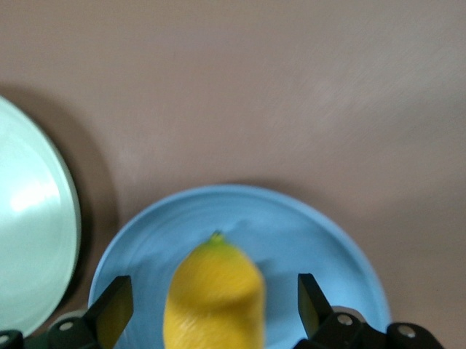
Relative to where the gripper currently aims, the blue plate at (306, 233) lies 5.8 cm right and 2.0 cm up.
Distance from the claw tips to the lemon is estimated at 1.2 cm.
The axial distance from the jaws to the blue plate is 2.2 cm.
